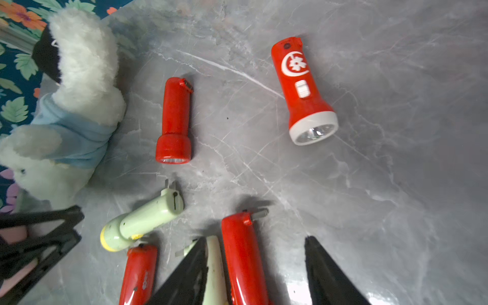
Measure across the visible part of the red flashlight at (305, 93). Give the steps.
Real span ≈ 11.8 cm
Endpoints: (293, 37), (316, 141)
Span in pixels = √((316 - 293)² + (141 - 37)²) = 107 px
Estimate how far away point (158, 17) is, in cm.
35.8
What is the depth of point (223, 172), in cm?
23.7
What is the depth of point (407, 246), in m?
0.15
